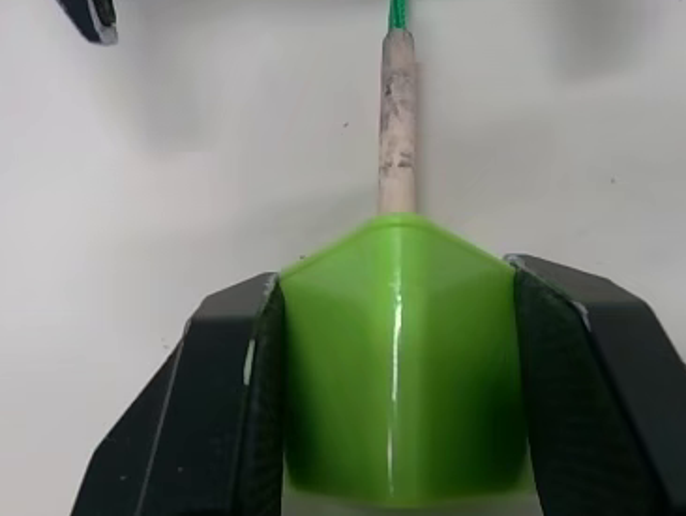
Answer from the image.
In this picture, how far from the camera is the spot at pixel (x=244, y=361)? I need it in mm.
71 millimetres
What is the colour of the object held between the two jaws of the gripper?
Bright green
Can you tell how far the spot at pixel (x=439, y=408) is from the camera? I need it in mm.
81 millimetres
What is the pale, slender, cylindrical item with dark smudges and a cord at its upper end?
It appears to be a wooden handle.
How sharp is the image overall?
Somewhat soft and slightly blurred
